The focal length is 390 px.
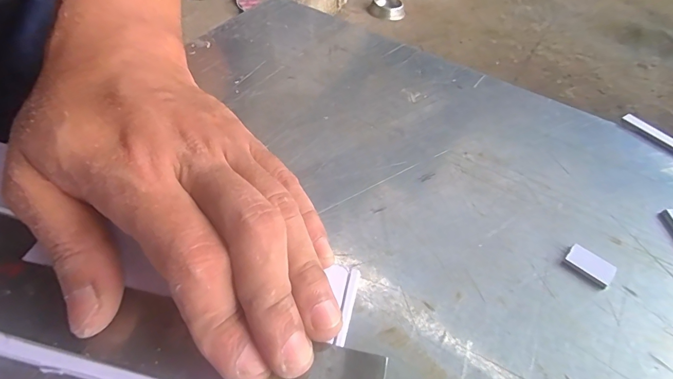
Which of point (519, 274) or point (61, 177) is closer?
point (61, 177)

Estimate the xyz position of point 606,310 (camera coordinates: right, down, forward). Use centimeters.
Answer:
(11.2, 5.0, 16.0)

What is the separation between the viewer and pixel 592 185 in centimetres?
20.7

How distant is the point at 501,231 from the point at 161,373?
152 millimetres

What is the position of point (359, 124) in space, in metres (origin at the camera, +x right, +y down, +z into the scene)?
(0.013, -0.037, 0.222)

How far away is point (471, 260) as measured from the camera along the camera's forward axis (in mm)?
170

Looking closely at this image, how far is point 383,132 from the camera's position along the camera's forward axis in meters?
0.220

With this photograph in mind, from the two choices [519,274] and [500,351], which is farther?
[519,274]

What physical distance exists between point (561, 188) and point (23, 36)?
1.566 ft

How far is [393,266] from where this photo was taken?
166 millimetres

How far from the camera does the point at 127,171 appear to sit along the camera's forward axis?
0.418 ft

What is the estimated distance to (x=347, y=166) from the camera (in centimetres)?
20.0

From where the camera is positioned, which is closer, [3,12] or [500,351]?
[500,351]

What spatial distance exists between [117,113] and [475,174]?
0.168 meters

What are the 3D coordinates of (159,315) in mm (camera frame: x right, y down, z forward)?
(-64, 46, 141)

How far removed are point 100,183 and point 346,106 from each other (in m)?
0.142

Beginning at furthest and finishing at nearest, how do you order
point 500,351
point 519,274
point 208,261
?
point 519,274 > point 500,351 > point 208,261

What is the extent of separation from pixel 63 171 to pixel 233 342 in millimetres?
81

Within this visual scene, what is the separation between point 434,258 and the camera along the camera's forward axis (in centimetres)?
16.9

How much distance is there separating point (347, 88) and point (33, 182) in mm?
169

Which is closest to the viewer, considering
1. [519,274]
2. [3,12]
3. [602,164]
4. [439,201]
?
[519,274]

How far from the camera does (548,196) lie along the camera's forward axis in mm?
201

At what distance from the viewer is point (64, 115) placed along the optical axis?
14.0 cm
